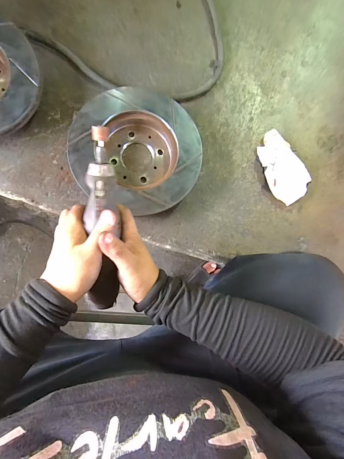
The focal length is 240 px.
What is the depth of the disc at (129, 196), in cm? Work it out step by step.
Edges: (66, 150), (202, 150)
Actual span ≈ 27.8 cm
Apparent span = 202 - 66 = 136 px
Depth = focal length × actual span / apparent span = 240 × 27.8 / 136 = 49.1 cm
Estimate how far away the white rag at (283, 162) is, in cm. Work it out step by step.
Edges: (263, 136), (303, 196)
Actual span ≈ 16.2 cm
Apparent span = √((303 - 263)² + (196 - 136)²) = 72 px
Depth = focal length × actual span / apparent span = 240 × 16.2 / 72 = 54.0 cm
